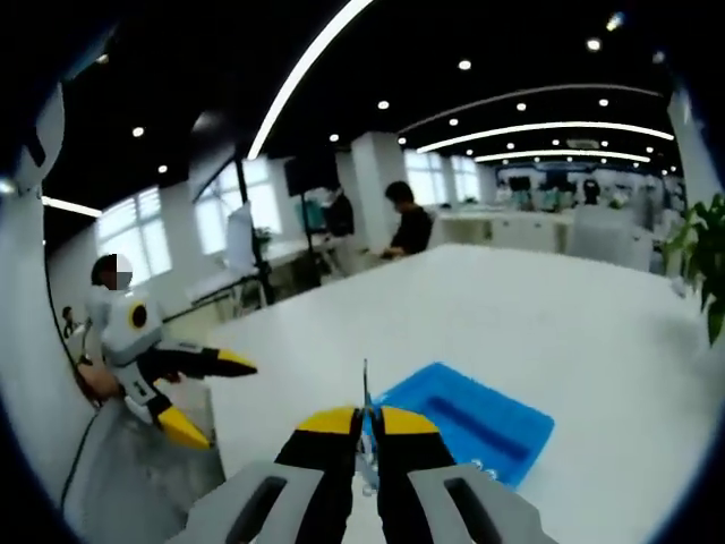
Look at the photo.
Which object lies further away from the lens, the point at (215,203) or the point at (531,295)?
The point at (215,203)
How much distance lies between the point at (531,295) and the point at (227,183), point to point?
About 14.2 feet
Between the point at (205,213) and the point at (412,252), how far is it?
About 11.2 feet
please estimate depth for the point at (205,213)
About 10.4 feet
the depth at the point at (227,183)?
About 10.8 feet
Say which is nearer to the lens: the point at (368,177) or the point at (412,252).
The point at (412,252)
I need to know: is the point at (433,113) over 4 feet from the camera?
Yep
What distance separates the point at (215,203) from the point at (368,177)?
About 8.6 feet
